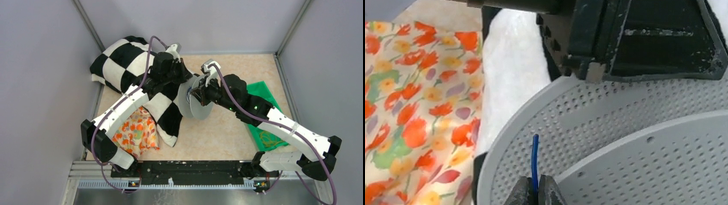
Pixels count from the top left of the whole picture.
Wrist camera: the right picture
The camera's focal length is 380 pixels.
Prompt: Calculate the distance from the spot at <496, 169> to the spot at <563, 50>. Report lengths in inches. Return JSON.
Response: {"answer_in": 3}

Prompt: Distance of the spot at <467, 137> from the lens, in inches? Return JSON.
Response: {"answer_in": 19}

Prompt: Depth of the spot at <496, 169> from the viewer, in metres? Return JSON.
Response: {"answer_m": 0.21}

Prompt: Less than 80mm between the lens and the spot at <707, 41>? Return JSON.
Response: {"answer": false}

